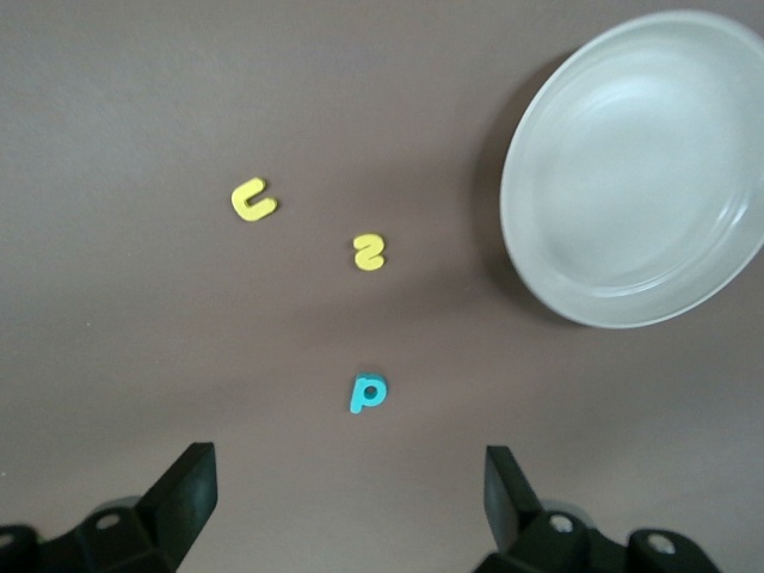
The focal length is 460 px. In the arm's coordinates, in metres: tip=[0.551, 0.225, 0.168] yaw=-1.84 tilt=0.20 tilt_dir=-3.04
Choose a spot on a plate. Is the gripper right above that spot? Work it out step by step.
Plate: at (633, 178)
Where the gripper would land: (349, 299)
Error right in the image ≈ 0.197 m
Error up in the image ≈ 0.082 m
Image right, in the arm's axes = (cos(yaw), sin(yaw)) = (cos(-1.84), sin(-1.84)) = (-0.266, -0.964)
Image up, in the arm's axes = (-sin(yaw), cos(yaw)) = (0.964, -0.266)
Move = error right · image right + error up · image up = 0.197 · (-0.266, -0.964) + 0.082 · (0.964, -0.266) = (0.027, -0.212) m
New position = tip + move = (0.551, 0.225) + (0.027, -0.212) = (0.578, 0.013) m
Distance to move = √(0.027² + (-0.212)²) = 0.214 m
Lined up (within 0.02 m)? 0.214 ≥ 0.02, so no
